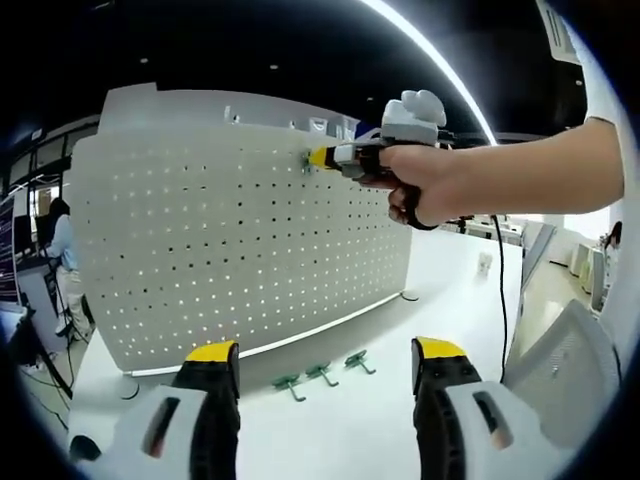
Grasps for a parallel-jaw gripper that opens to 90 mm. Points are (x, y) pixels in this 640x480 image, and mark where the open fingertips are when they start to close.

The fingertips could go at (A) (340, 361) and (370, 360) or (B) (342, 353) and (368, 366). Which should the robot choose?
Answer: B

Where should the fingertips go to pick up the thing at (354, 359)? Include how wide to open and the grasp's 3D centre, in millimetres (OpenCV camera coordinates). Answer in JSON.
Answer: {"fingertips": [[347, 352], [364, 369]], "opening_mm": 52, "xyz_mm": [55, 196, 318]}

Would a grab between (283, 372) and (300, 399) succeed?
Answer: Yes

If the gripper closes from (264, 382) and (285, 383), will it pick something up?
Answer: No

